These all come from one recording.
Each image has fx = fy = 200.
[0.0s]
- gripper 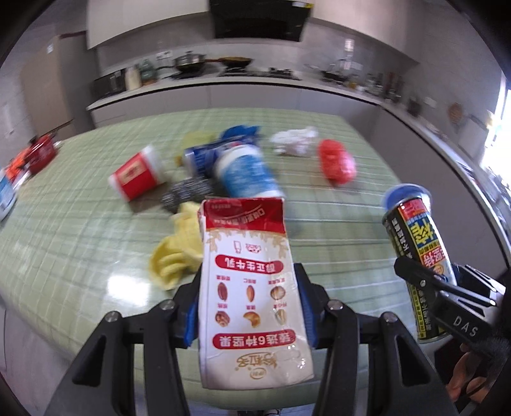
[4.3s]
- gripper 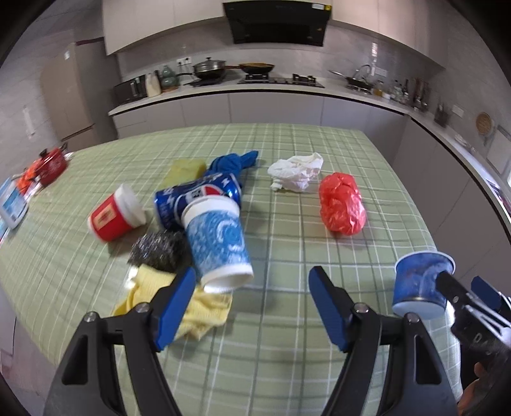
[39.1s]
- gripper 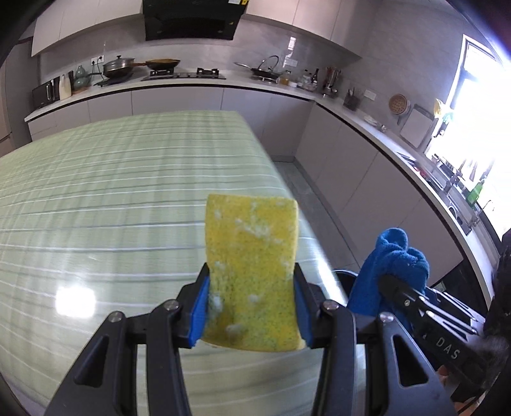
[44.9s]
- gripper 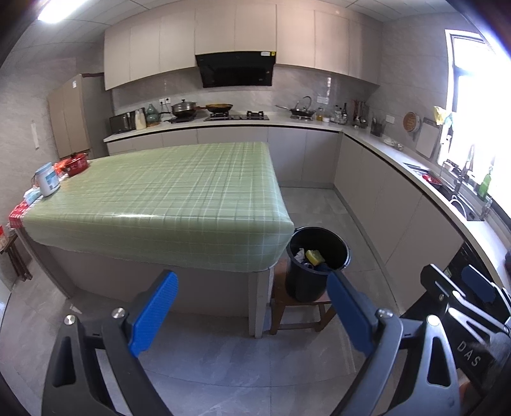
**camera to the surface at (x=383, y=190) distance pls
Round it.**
126 centimetres

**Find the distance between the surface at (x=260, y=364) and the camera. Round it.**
83 centimetres

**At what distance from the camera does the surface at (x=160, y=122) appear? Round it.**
213 centimetres

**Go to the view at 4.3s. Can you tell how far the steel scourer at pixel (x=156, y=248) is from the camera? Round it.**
20 centimetres

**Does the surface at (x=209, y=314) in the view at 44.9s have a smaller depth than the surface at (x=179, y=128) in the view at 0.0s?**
Nope

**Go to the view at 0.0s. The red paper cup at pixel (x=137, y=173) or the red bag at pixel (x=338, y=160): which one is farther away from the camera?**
The red bag

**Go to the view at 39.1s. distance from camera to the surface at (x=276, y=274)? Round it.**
11 centimetres

